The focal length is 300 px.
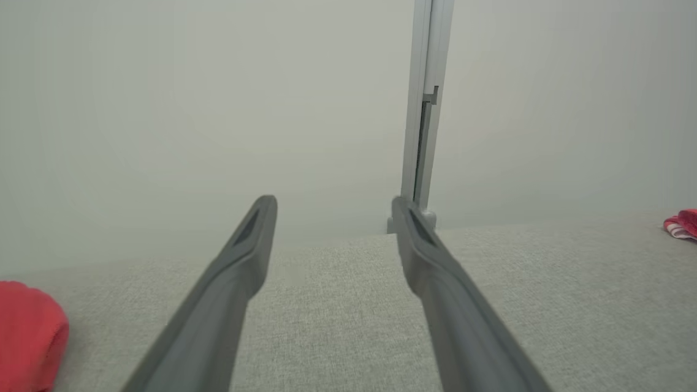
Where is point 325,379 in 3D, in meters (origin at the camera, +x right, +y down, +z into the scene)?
(-0.014, 0.111, 0.183)

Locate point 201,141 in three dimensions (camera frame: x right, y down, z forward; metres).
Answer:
(-0.266, -0.099, 0.534)

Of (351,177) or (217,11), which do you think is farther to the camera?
(351,177)

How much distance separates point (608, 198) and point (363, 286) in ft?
2.60

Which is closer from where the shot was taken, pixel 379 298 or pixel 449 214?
pixel 379 298

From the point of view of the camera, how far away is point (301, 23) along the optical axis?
47.9cm

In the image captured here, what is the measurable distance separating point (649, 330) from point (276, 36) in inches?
22.15

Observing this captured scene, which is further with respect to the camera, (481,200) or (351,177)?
(481,200)

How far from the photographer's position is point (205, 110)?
0.51 meters

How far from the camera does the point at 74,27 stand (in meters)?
0.43

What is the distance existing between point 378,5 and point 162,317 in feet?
1.72

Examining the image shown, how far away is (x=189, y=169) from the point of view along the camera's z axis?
0.55 meters

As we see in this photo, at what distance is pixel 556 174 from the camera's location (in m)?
0.68

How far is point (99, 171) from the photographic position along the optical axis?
20.80 inches

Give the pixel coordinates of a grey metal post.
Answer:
(426, 94)

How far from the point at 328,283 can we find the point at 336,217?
1.224ft

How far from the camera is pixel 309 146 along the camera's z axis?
1.862ft

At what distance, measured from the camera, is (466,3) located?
0.51 m
